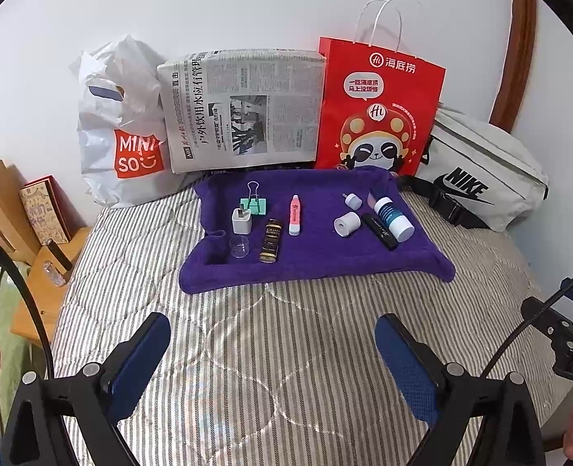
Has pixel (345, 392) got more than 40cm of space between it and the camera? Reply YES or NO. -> NO.
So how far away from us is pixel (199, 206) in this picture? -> I'd say 43.0cm.
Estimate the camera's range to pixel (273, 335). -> 28.0cm from the camera.
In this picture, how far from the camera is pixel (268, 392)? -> I'd say 23.1cm.
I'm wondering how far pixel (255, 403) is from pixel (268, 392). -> Looks like 1.9cm.
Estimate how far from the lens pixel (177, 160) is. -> Estimated at 32.4cm.
